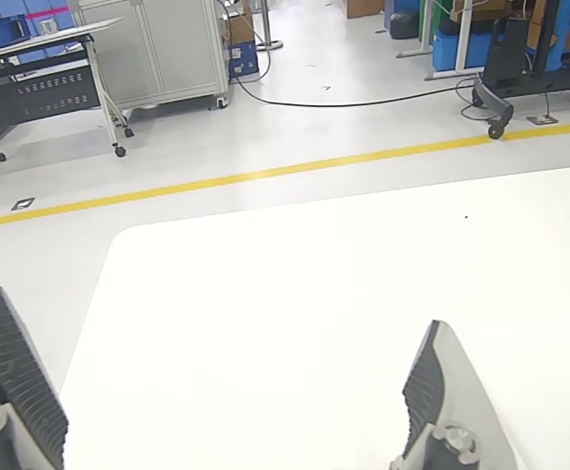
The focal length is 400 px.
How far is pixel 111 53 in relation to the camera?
126.64 inches

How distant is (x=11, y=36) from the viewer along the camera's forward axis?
2684mm

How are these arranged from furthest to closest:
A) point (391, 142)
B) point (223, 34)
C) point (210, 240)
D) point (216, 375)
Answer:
1. point (223, 34)
2. point (391, 142)
3. point (210, 240)
4. point (216, 375)

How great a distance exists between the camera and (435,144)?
2.414m

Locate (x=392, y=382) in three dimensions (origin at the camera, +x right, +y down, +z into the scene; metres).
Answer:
(0.086, 0.117, 0.316)

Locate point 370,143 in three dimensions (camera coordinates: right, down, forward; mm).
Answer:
(491, -525, 2543)

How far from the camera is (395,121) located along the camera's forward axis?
2763mm

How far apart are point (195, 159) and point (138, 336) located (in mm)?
2406

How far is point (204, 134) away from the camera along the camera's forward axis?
3.014 metres

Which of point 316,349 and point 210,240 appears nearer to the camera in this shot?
point 316,349

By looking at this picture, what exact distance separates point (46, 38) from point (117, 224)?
1.561 meters

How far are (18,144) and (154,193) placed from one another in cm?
197.2

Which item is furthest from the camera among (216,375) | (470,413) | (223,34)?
(223,34)

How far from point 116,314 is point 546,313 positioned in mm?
409

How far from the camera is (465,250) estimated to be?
0.435m

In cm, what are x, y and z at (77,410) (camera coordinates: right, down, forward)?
(-18.3, 15.4, 31.8)

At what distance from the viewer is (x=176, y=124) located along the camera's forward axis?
3.265m

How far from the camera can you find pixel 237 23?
160.60 inches

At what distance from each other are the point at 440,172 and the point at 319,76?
2010 mm

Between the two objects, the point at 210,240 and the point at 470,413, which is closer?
the point at 470,413

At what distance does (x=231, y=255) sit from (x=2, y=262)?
6.584 feet

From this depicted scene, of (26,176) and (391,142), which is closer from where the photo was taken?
(391,142)

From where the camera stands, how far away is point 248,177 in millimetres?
2363
